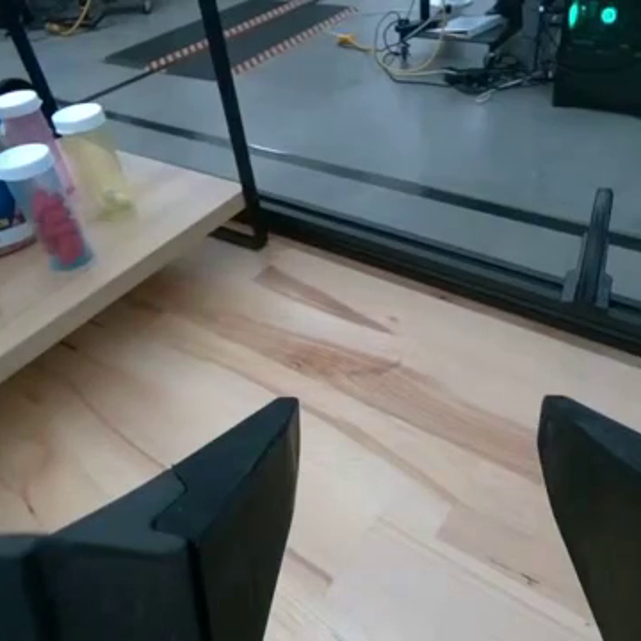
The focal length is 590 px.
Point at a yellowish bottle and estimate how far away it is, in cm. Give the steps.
Position in the image: (79, 121)
Edges: (74, 106), (113, 215)
Span in the image = √((113 − 74)² + (215 − 106)²) = 116 px
Actual span ≈ 6.3 cm
Distance = focal length × actual span / span in the image = 590 × 6.3 / 116 = 32.0 cm
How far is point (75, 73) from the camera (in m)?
3.291
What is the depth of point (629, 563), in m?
0.076
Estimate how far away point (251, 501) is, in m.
0.079
